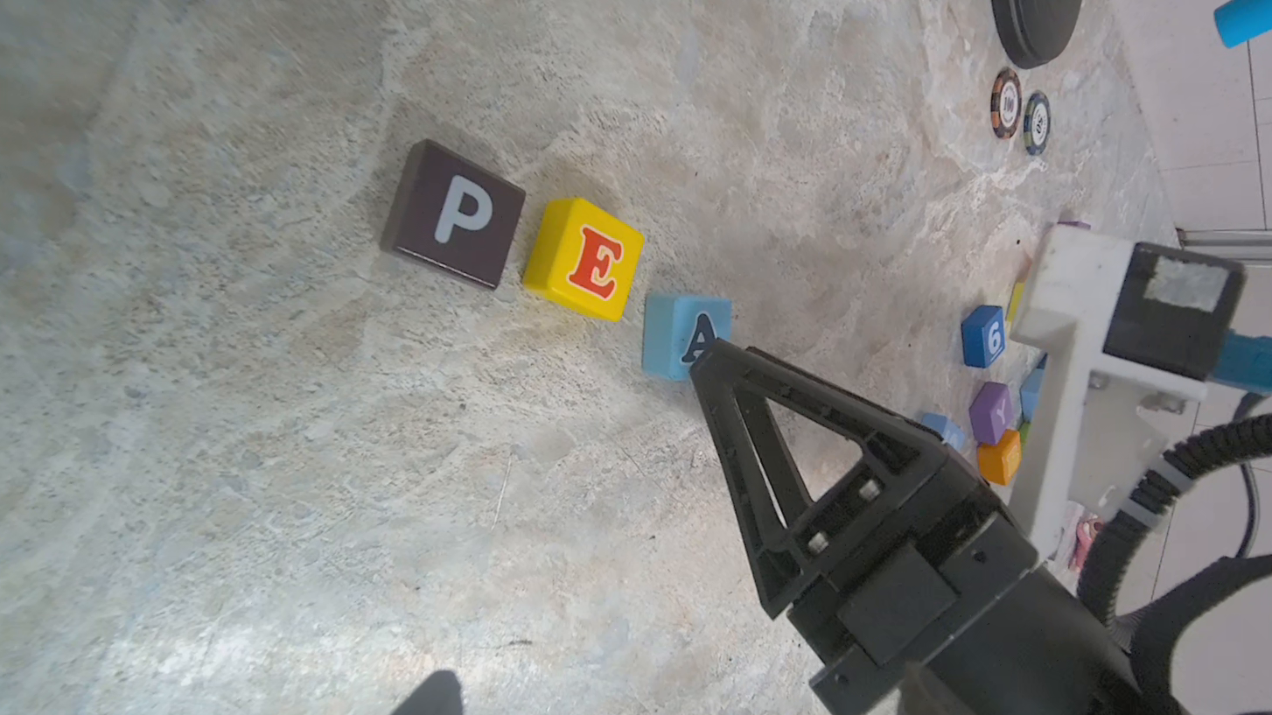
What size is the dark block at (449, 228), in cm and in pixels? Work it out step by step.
Real size ≈ 2.8 cm
Edges: (436, 265), (474, 164)
Apparent size = √((474 - 436)² + (265 - 164)²) = 108 px
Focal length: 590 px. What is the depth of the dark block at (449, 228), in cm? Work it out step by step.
Distance = focal length · real size / apparent size = 590 · 2.8 / 108 = 15.3 cm
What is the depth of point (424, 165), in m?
0.152
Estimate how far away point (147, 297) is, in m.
0.131
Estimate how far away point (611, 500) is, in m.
0.222
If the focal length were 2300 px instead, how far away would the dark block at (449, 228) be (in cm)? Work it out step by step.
Distance = focal length · real size / apparent size = 2300 · 2.8 / 108 = 59.6 cm
